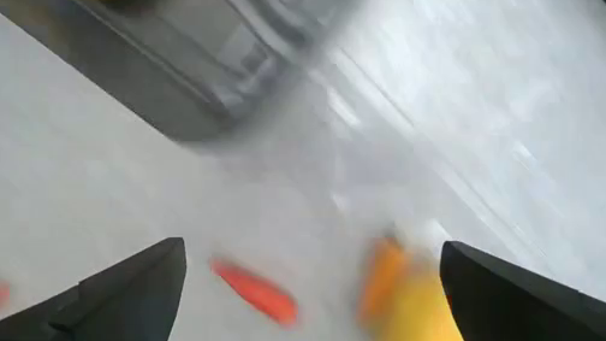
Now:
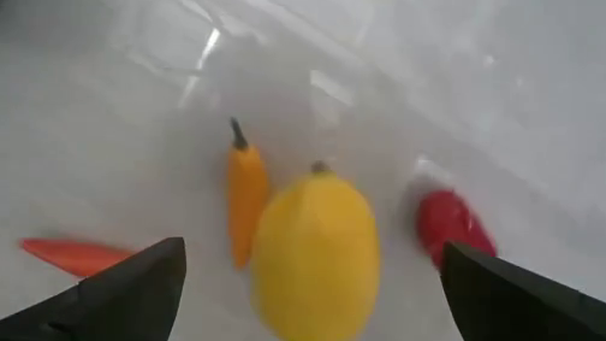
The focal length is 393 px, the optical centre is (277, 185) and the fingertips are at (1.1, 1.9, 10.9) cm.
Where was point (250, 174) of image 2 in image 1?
[394, 263]
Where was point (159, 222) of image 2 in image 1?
[313, 278]
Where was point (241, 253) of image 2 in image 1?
[365, 313]
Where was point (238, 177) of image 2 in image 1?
[384, 263]
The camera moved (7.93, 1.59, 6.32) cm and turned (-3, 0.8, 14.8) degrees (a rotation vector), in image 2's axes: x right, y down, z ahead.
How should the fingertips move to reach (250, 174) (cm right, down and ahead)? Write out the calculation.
In image 1: (394, 263)
Lens distortion: small
Corrected for the turn = (394, 263) rotated by (3, -0.8, -14.8) degrees = (401, 210)
Parallax in x = 401 - 250 = 151 px
Pixels from centre = 401 - 277 = 124 px
Depth = (focal length * move right - pixels from centre * move ahead) / parallax = (393 * 7.93 - 124 * 6.32) / 151 = (3116.49 - 783.68) / 151 = 2332.81 / 151 = 15.4 cm
Right of the camera = (x - centre x) * depth / focal length = (250 - 277) * 15.4 / 393 = -1.1 cm
Down from the camera = (y - centre y) * depth / focal length = (174 - 185) * 15.4 / 393 = -0.4 cm
From the fingertips = (right, down, depth) - fingertips = (-1.1, -0.4, 15.4) - (1.1, 1.9, 10.9) = (-2.2, -2.3, 4.5) cm
Between the fingers? no
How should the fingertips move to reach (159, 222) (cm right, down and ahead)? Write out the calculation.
In image 1: (313, 278)
Lens distortion: small
Corrected for the turn = (313, 278) rotated by (3, -0.8, -14.8) degrees = (327, 245)
Parallax in x = 327 - 159 = 168 px
Pixels from centre = 327 - 277 = 50 px
Depth = (focal length * move right - pixels from centre * move ahead) / parallax = (393 * 7.93 - 50 * 6.32) / 168 = (3116.49 - 316) / 168 = 2800.49 / 168 = 16.7 cm
Right of the camera = (x - centre x) * depth / focal length = (159 - 277) * 16.7 / 393 = -5.0 cm
Down from the camera = (y - centre y) * depth / focal length = (222 - 185) * 16.7 / 393 = 1.6 cm
From the fingertips = (right, down, depth) - fingertips = (-5.0, 1.6, 16.7) - (1.1, 1.9, 10.9) = (-6.1, -0.3, 5.8) cm
Between the fingers? no
